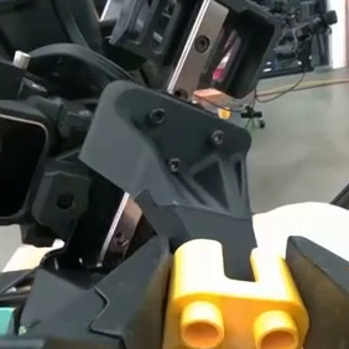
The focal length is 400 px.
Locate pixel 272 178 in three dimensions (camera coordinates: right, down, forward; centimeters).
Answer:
(67.6, 3.0, 272.2)

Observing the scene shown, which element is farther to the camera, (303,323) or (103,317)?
(303,323)

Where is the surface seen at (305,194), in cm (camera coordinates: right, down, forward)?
(81.2, 12.7, 244.9)

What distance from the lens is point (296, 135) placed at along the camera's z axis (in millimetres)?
3320

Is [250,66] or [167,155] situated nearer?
[167,155]

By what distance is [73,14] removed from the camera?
0.199m

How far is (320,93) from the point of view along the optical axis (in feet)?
13.925

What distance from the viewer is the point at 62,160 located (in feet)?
0.527

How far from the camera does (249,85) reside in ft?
0.532

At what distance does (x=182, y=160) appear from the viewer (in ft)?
0.464

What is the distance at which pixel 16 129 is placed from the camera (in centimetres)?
15.3

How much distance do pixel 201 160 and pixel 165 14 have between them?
0.184 ft

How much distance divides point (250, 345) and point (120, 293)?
34mm

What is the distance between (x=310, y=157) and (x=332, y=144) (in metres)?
0.265

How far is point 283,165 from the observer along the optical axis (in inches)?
113.50

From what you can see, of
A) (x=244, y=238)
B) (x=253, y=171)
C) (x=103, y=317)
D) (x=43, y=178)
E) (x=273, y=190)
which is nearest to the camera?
(x=103, y=317)

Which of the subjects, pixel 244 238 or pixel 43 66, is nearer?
pixel 244 238

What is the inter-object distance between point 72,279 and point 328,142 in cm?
317.4

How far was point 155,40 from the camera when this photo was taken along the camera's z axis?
0.499ft

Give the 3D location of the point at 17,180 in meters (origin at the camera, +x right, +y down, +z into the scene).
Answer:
(-0.061, 0.002, 0.161)

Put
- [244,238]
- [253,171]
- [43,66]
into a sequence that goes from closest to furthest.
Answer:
[244,238] < [43,66] < [253,171]

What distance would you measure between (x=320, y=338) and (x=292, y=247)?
23 millimetres

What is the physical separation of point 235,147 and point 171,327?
0.080 metres
